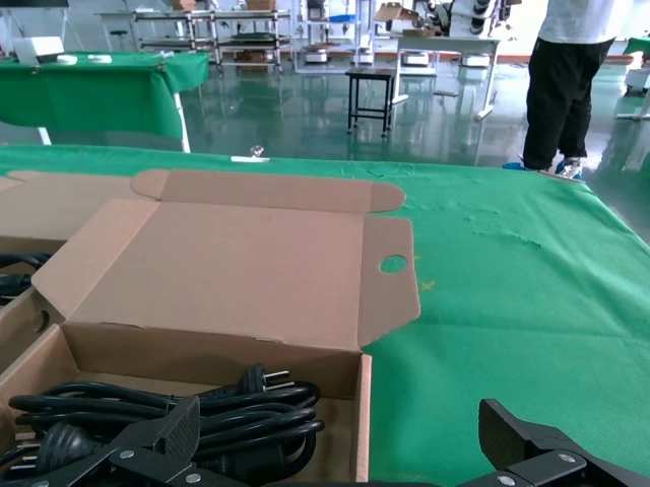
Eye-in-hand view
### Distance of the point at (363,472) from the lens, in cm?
21.8

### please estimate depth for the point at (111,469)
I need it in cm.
9.8

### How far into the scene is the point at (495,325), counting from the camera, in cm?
38.1

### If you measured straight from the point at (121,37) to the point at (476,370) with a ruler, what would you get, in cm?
656.2

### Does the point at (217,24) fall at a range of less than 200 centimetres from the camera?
nope

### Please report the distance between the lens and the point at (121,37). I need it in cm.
539.1

